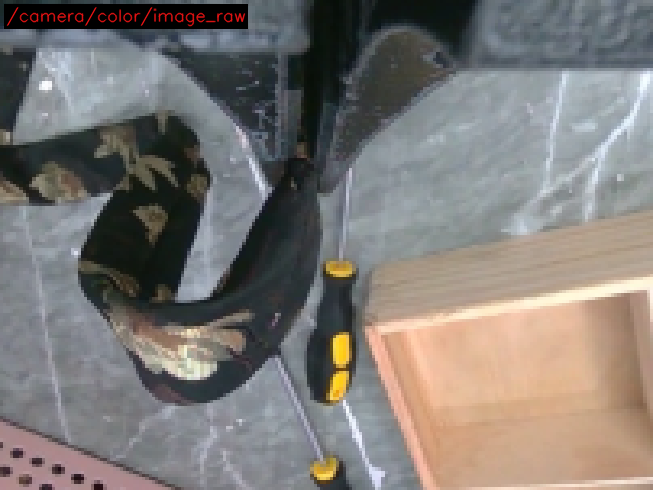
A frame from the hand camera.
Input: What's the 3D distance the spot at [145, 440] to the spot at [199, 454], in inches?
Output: 1.5
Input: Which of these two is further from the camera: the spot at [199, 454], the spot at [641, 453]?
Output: spot at [199, 454]
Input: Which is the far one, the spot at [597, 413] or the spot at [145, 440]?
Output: spot at [145, 440]
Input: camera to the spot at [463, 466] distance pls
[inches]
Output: 13.5
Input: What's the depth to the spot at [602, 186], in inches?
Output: 11.5
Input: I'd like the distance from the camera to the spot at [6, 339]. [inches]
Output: 15.6
